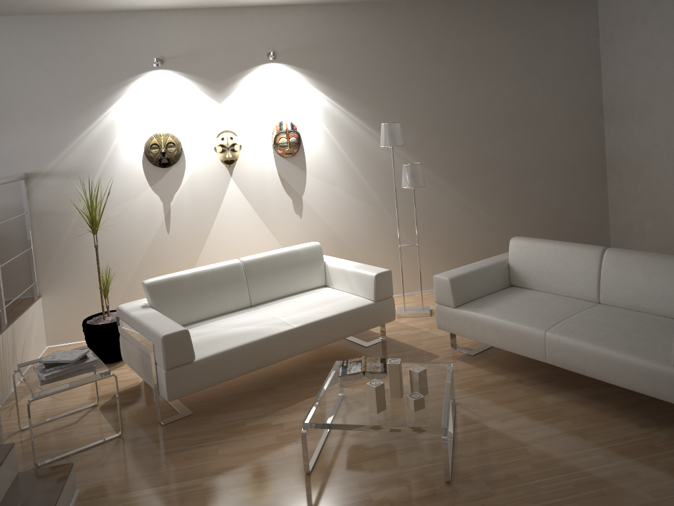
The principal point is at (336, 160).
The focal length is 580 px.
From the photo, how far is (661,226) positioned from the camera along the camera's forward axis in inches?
208

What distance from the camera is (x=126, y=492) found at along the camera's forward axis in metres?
2.79

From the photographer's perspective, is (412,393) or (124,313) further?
(124,313)

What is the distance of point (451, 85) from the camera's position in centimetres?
557

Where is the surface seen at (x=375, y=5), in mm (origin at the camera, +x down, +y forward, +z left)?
(-1447, 5383, -360)

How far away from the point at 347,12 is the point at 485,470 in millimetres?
3891

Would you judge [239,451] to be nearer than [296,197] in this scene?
Yes

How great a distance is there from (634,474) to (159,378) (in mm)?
2503

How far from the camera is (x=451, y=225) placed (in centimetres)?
563

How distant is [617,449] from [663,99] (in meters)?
3.39

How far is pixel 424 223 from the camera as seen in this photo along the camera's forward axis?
219 inches

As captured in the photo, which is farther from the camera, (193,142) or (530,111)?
(530,111)

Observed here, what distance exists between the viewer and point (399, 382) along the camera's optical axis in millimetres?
2982

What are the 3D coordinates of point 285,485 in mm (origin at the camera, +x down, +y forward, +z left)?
(1543, 2742, 243)

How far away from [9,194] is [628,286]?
15.5ft

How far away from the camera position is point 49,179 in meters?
4.87

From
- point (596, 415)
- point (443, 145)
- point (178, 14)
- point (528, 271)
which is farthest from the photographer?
point (443, 145)

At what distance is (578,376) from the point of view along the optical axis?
3597 millimetres

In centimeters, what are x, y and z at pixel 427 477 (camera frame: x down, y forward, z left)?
(149, 271, -43)

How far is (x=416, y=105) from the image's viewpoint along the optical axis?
551 centimetres

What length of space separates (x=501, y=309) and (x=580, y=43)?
330cm

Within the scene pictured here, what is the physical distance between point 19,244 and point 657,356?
4.72 metres

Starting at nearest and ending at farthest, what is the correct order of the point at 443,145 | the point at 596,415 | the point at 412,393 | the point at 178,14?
the point at 412,393
the point at 596,415
the point at 178,14
the point at 443,145
